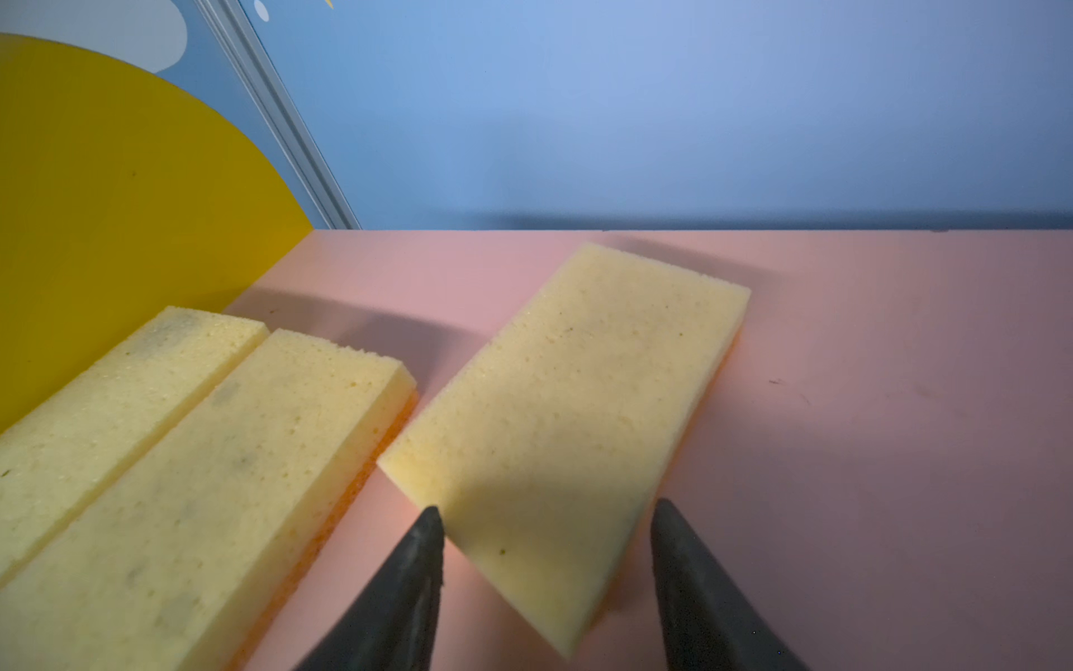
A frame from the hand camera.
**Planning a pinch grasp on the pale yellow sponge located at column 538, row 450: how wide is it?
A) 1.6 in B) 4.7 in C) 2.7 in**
C

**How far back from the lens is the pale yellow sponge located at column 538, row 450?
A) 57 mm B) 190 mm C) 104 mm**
C

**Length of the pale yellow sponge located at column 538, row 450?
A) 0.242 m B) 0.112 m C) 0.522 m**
B

